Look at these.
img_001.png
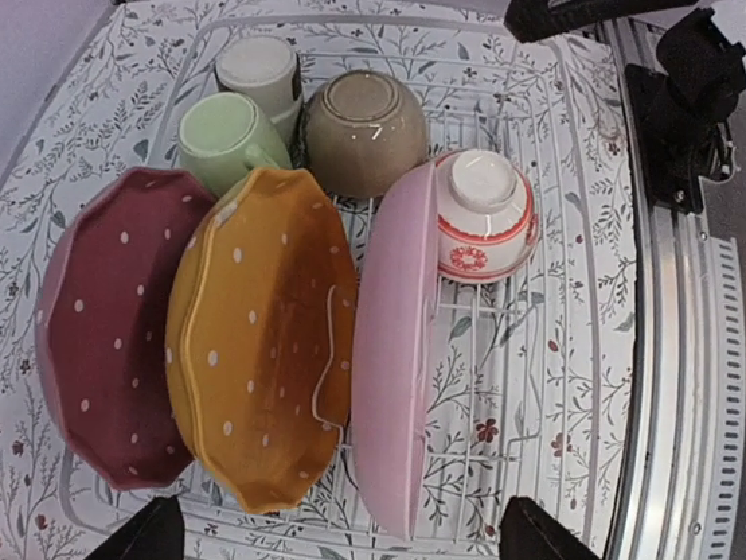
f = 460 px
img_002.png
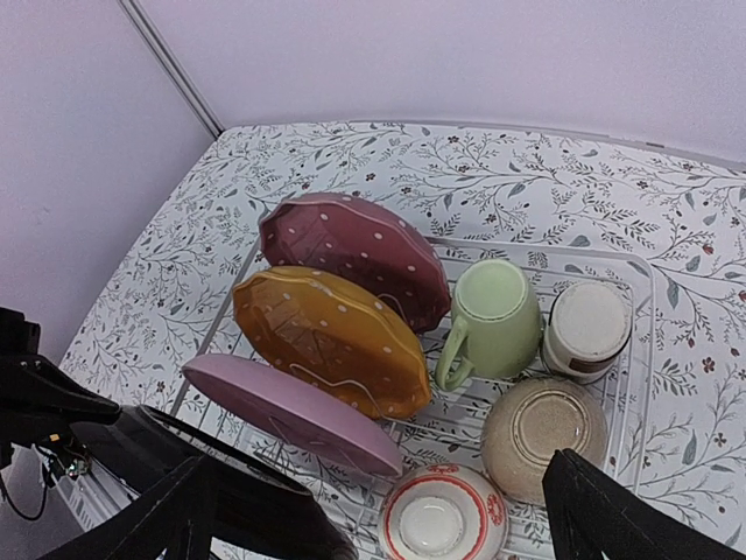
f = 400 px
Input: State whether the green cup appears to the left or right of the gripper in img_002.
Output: right
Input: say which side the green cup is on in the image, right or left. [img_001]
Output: left
